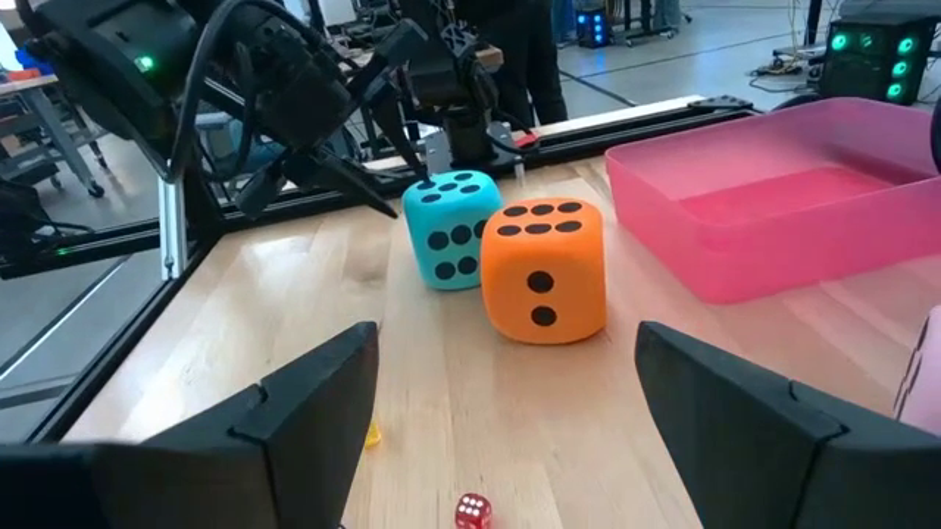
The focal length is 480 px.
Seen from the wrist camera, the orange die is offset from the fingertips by 1.5 in to the right.
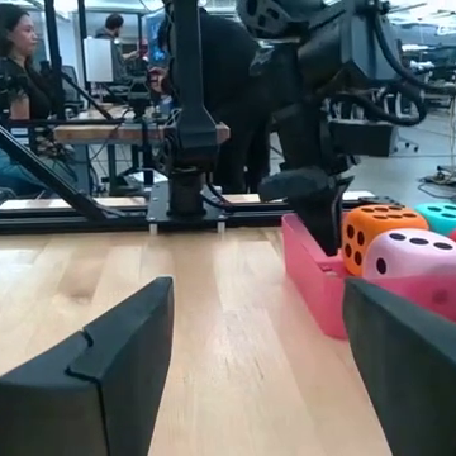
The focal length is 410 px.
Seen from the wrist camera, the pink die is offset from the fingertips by 6.5 in to the right.
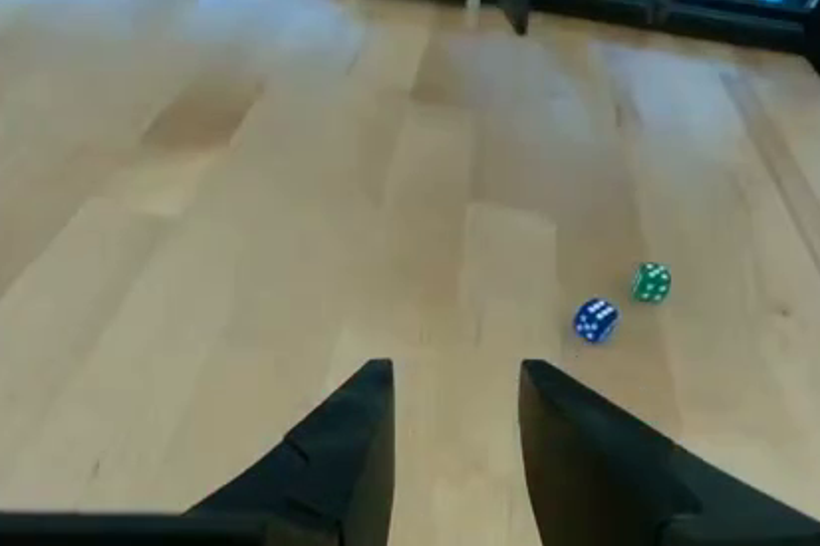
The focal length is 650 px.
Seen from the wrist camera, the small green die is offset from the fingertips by 4.7 in to the right.
